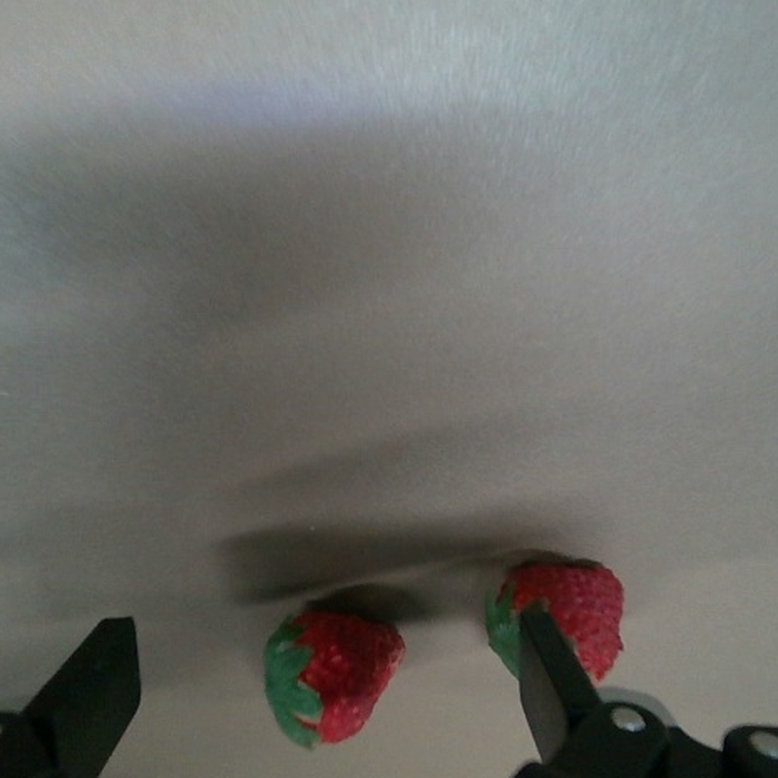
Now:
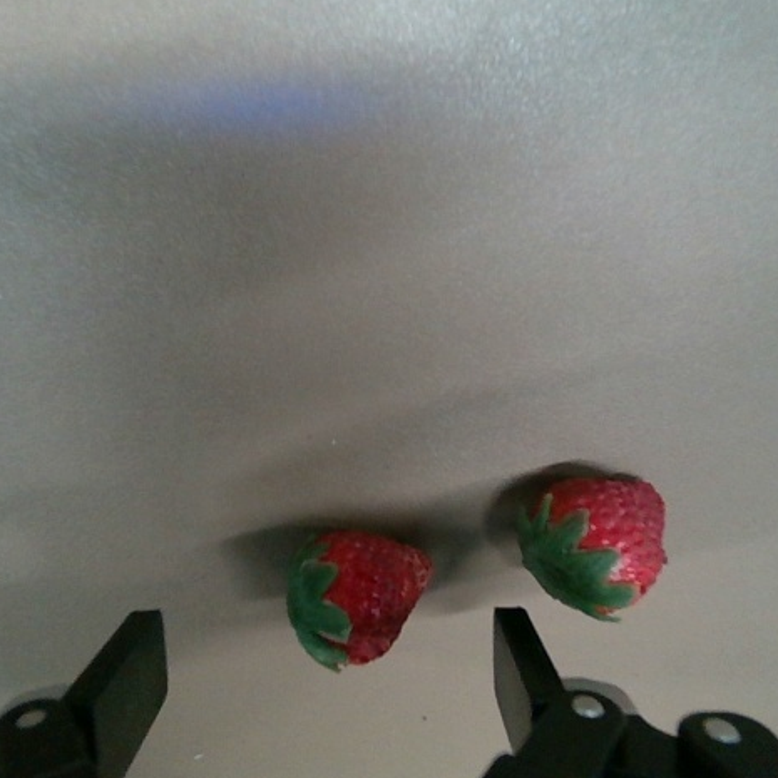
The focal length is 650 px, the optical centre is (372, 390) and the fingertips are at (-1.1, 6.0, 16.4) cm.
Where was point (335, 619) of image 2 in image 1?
[308, 700]
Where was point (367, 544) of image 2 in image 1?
[340, 626]
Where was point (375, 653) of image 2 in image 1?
[347, 732]
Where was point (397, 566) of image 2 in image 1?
[369, 648]
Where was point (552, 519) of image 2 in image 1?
[515, 606]
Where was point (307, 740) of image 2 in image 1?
out of view
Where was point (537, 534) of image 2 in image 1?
[501, 619]
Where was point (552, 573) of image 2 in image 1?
[515, 657]
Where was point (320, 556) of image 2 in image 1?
[296, 638]
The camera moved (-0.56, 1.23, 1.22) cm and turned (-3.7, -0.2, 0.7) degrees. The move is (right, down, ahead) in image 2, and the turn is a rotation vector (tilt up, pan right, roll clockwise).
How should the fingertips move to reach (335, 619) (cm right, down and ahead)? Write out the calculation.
Match in image 1: (308, 700)
Lens distortion: small
Without the rotation = (308, 700) rotated by (3.7, 0.2, -0.7) degrees = (315, 651)
Shift in y = 651 − 619 = 32 px
Pixels from centre = 651 − 390 = 261 px
Depth = (focal length × move down − pixels from centre × move ahead) ÷ shift = (650 × 1.23 − 261 × 1.22) ÷ 32 = (799.5 − 318.42) ÷ 32 = 481.08 ÷ 32 = 15.0 cm
Right of the camera = (x − centre x) × depth ÷ focal length = (335 − 372) × 15.0 ÷ 650 = -0.9 cm
Down from the camera = (y − centre y) × depth ÷ focal length = (619 − 390) × 15.0 ÷ 650 = 5.3 cm
From the fingertips = (right, down, depth) − fingertips = (-0.9, 5.3, 15.0) − (-1.1, 6.0, 16.4) = (0.2, -0.7, -1.4) cm
If I closed now, would that point be between the fingertips? yes
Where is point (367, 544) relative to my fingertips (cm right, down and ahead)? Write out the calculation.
Match in image 1: (340, 626)
Lens distortion: small
Without the rotation = (340, 626) rotated by (3.7, 0.2, -0.7) degrees = (345, 580)
Shift in y = 580 − 544 = 36 px
Pixels from centre = 580 − 390 = 190 px
Depth = (focal length × move down − pixels from centre × move ahead) ÷ shift = (650 × 1.23 − 190 × 1.22) ÷ 36 = (799.5 − 231.8) ÷ 36 = 567.7 ÷ 36 = 15.8 cm
Right of the camera = (x − centre x) × depth ÷ focal length = (367 − 372) × 15.8 ÷ 650 = -0.1 cm
Down from the camera = (y − centre y) × depth ÷ focal length = (544 − 390) × 15.8 ÷ 650 = 3.7 cm
From the fingertips = (right, down, depth) − fingertips = (-0.1, 3.7, 15.8) − (-1.1, 6.0, 16.4) = (1.0, -2.3, -0.6) cm
If I closed now, would that point be between the fingertips? no
